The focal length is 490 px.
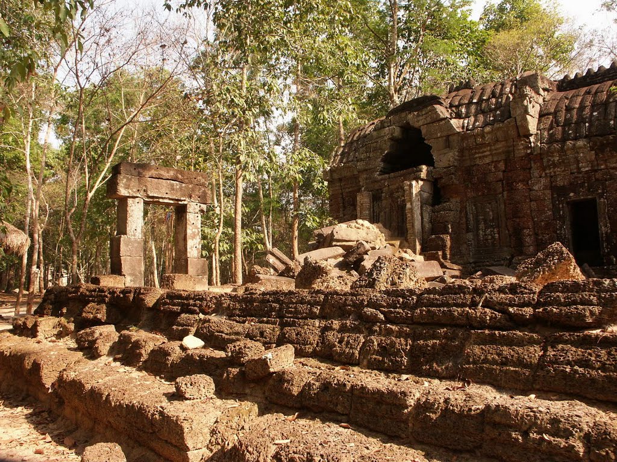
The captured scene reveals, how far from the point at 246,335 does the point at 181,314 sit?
4.94 ft

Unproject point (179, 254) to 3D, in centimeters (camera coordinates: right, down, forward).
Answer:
(-252, 46, 956)

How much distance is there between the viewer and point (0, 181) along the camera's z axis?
309 inches

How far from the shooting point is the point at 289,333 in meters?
4.57

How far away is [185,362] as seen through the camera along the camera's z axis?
486cm

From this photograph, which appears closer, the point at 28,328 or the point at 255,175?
the point at 28,328

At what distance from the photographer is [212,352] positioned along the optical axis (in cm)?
480

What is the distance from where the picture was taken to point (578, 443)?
2367 mm

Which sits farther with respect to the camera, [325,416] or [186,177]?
[186,177]

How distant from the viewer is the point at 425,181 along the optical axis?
37.1 ft

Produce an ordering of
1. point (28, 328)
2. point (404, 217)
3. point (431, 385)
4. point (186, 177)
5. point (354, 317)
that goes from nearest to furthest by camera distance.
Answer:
1. point (431, 385)
2. point (354, 317)
3. point (28, 328)
4. point (186, 177)
5. point (404, 217)

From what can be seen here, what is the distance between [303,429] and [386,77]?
20958 mm

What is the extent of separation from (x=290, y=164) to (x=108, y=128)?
22.2 ft

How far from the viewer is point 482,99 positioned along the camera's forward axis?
36.6ft

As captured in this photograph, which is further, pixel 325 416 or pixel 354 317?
pixel 354 317

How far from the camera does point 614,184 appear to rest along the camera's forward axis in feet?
29.6

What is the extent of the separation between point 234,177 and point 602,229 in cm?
1460

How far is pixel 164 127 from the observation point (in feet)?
50.1

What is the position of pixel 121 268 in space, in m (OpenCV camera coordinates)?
(-3.45, 0.70, 9.04)

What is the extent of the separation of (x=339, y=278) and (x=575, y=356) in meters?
3.43

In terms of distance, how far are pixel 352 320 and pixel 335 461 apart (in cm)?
166

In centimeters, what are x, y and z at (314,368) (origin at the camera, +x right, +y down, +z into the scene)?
(5, 113, 404)

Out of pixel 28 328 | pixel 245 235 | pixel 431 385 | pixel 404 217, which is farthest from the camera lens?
pixel 245 235
